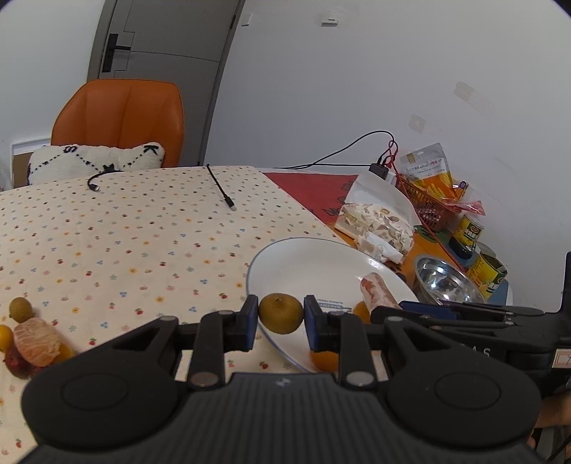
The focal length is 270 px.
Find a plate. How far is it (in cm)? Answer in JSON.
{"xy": [302, 266], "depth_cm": 31.9}
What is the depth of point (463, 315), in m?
0.180
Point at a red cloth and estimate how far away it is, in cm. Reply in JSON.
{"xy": [322, 193], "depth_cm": 60.5}
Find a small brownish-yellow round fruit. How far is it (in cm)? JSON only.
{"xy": [280, 311], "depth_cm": 14.5}
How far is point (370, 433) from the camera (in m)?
0.041
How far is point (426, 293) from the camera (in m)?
0.295
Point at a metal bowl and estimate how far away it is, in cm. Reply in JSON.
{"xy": [439, 281], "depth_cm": 36.9}
